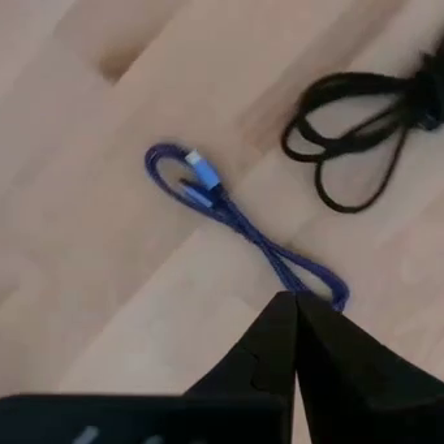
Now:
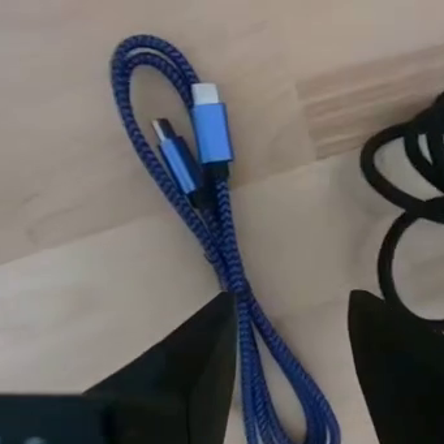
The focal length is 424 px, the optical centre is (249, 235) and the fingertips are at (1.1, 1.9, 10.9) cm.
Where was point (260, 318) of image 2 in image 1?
[274, 247]
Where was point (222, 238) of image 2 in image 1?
[236, 219]
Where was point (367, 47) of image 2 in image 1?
[257, 89]
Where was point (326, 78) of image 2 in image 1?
[245, 116]
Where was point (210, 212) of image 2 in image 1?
[224, 209]
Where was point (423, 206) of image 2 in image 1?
[320, 156]
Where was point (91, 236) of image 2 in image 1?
[178, 249]
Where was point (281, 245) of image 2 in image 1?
[269, 206]
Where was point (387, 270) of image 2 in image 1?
[324, 194]
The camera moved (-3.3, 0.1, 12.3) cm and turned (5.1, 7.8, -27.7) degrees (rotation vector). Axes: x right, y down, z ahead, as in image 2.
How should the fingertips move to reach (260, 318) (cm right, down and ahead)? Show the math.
In image 1: (274, 247)
Lens distortion: small
Without the rotation = (274, 247) rotated by (-5.1, -7.8, 27.7) degrees = (201, 280)
Parallax in x = 201 - 260 = -59 px
Pixels from centre = 201 - 249 = -48 px
Depth = (focal length * move right - pixels from centre * move ahead) / parallax = (424 * (-3.3) - (-48) * 12.3) / (-59) = (-1399.2 - (-590.4)) / (-59) = -808.8 / (-59) = 13.7 cm
Right of the camera = (x - centre x) * depth / focal length = (260 - 249) * 13.7 / 424 = 0.4 cm
Down from the camera = (y - centre y) * depth / focal length = (318 - 235) * 13.7 / 424 = 2.7 cm
Offset = (right, down, depth) - fingertips = (0.4, 2.7, 13.7) - (1.1, 1.9, 10.9) = (-0.7, 0.8, 2.8) cm
Between the fingers? no
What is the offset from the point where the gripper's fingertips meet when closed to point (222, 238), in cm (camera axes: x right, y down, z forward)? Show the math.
In image 1: (236, 219)
Lens distortion: small
Without the rotation = (236, 219) rotated by (-5.1, -7.8, 27.7) degrees = (180, 237)
Parallax in x = 180 - 222 = -42 px
Pixels from centre = 180 - 249 = -69 px
Depth = (focal length * move right - pixels from centre * move ahead) / parallax = (424 * (-3.3) - (-69) * 12.3) / (-42) = (-1399.2 - (-848.7)) / (-42) = -550.5 / (-42) = 13.1 cm
Right of the camera = (x - centre x) * depth / focal length = (222 - 249) * 13.1 / 424 = -0.8 cm
Down from the camera = (y - centre y) * depth / focal length = (238 - 235) * 13.1 / 424 = 0.1 cm
Offset = (right, down, depth) - fingertips = (-0.8, 0.1, 13.1) - (1.1, 1.9, 10.9) = (-1.9, -1.8, 2.2) cm
Between the fingers? no
